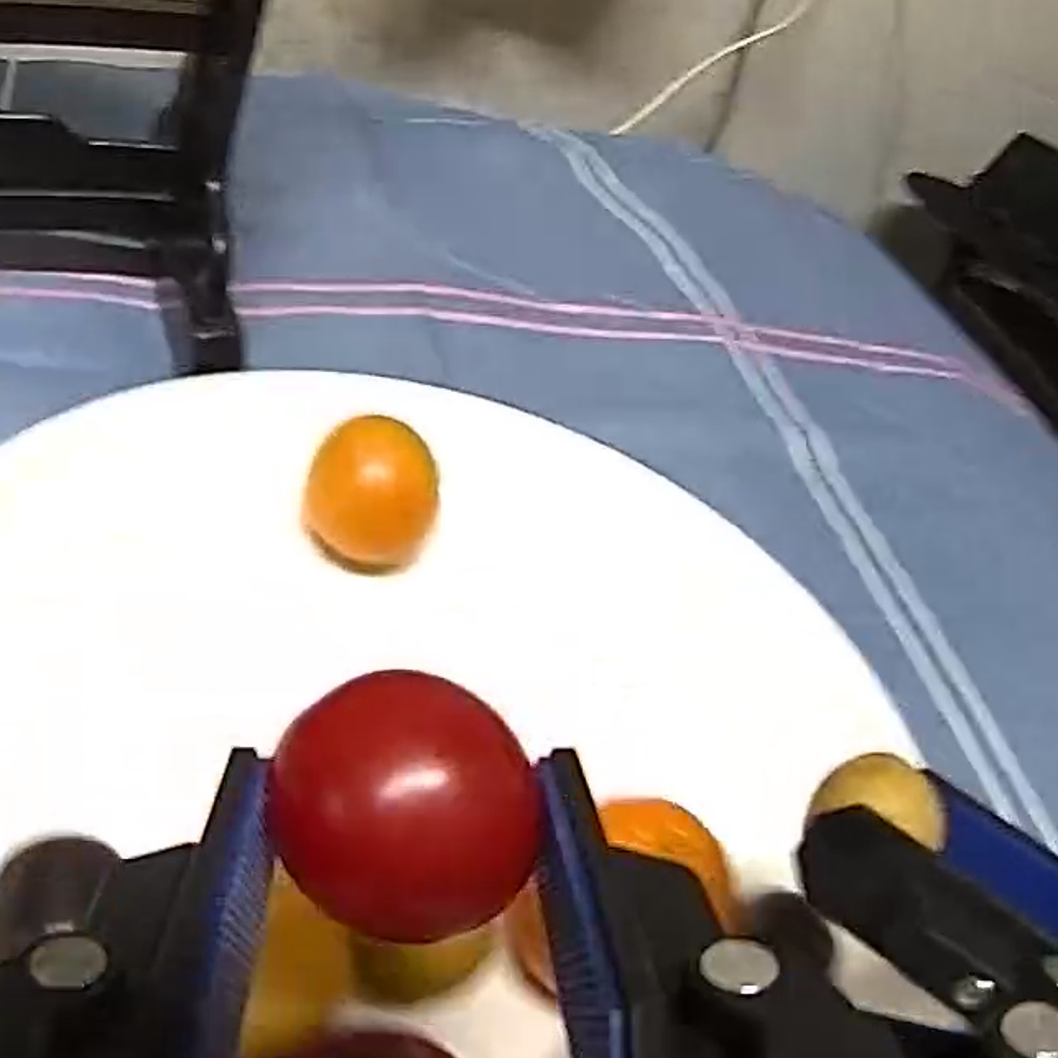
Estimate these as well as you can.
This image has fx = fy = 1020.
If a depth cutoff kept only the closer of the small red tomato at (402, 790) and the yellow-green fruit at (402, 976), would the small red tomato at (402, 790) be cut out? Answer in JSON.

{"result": "no"}

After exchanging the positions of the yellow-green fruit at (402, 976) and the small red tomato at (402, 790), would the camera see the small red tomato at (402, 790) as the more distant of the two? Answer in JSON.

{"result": "yes"}

